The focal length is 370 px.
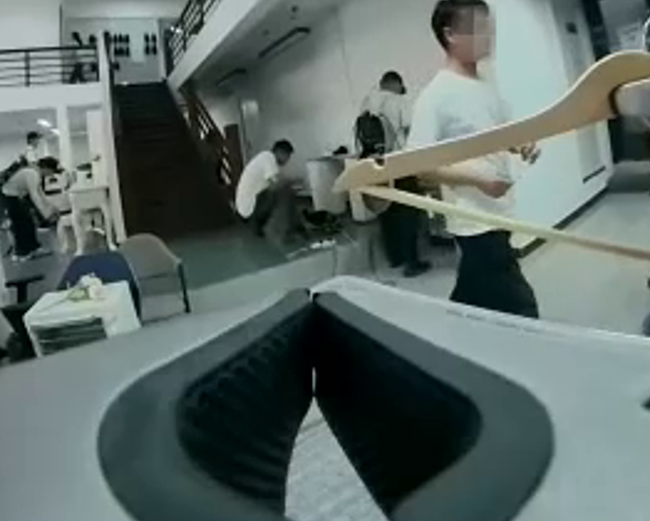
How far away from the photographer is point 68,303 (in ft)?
4.89

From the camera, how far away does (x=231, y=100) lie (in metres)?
5.03

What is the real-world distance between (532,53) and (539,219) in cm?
153.0

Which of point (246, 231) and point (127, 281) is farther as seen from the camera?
point (246, 231)

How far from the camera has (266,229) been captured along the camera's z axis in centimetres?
385.5

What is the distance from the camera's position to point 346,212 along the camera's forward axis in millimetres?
4217

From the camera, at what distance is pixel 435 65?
2.97 metres

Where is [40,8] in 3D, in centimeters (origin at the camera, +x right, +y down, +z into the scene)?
(-543.5, -423.3, 476.3)

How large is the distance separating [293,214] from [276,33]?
2.39 metres

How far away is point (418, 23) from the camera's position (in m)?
2.91

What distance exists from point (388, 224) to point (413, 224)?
0.21 m

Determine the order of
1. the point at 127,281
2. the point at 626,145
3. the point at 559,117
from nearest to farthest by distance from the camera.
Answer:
the point at 559,117 → the point at 127,281 → the point at 626,145

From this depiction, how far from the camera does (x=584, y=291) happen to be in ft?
7.86

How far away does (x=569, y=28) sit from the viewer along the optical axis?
3303mm

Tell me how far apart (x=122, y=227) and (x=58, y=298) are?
254.9 cm

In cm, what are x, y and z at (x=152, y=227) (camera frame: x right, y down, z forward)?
(-212.9, -32.1, 446.5)

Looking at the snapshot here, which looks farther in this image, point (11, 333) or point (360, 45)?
point (360, 45)
